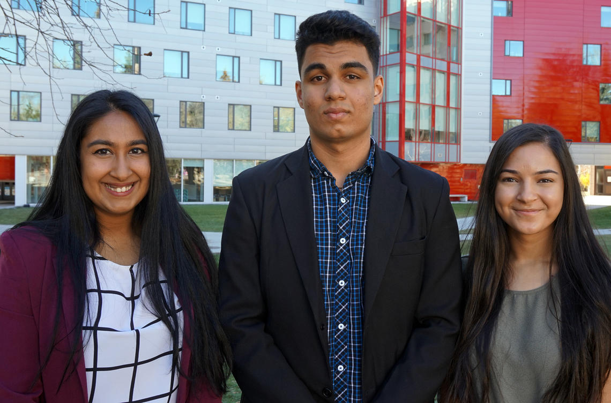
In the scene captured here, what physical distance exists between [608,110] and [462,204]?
49.2 feet

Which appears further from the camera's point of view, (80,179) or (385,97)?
(385,97)

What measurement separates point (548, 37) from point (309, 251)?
120 feet

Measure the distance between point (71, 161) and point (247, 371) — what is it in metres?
1.31

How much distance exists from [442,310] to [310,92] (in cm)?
128

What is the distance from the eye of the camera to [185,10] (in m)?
27.7

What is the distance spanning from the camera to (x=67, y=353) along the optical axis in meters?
2.23

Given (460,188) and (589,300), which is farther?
(460,188)

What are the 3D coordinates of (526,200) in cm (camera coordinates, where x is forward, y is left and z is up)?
(266, -112, 0)

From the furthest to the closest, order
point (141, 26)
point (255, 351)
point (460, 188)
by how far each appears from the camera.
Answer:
1. point (460, 188)
2. point (141, 26)
3. point (255, 351)

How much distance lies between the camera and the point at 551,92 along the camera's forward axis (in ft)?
112

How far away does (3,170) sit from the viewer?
2733 cm

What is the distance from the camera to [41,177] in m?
26.4

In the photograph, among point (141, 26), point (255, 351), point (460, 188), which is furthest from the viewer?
point (460, 188)

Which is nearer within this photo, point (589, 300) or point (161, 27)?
point (589, 300)

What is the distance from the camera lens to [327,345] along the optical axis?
8.10 ft

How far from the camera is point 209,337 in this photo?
259 centimetres

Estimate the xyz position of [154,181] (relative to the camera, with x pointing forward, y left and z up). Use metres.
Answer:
(2.70, 0.78, 0.10)

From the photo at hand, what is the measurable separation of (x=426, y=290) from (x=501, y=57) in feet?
114

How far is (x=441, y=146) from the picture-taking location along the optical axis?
30.6 meters

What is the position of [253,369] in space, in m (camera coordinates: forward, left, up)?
(2.45, 0.24, -0.79)

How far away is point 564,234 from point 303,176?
141 cm

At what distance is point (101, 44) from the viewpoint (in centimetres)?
2516
